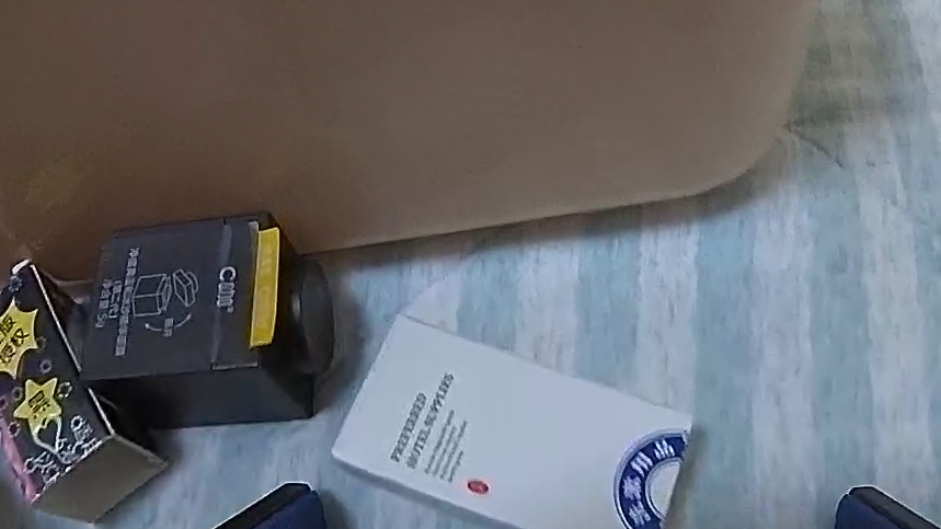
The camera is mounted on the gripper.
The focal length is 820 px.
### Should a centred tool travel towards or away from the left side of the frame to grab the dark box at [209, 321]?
towards

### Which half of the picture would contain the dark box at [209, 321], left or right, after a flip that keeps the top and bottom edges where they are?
right

